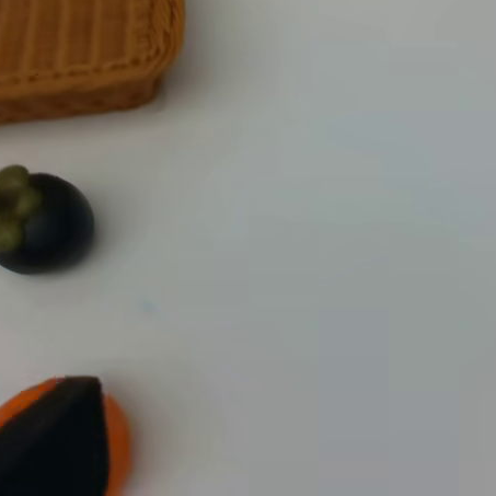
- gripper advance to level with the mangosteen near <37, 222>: 26 centimetres
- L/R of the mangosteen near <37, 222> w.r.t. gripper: left
